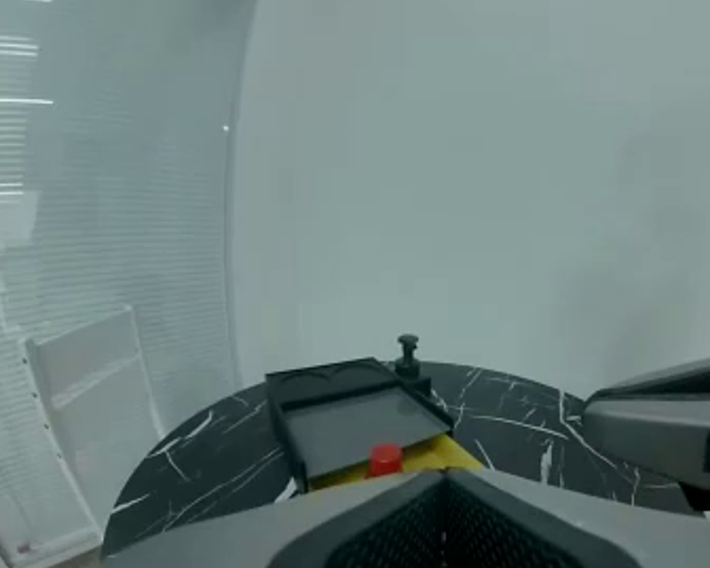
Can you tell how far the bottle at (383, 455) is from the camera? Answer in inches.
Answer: 11.0 inches
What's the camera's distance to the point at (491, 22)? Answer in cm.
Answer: 69.6 centimeters
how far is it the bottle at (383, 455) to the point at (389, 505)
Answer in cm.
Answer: 23.3 centimeters
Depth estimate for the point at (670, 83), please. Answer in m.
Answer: 0.407 meters
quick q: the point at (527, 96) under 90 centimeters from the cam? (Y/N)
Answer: Y
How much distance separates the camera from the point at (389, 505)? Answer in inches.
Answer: 2.8 inches
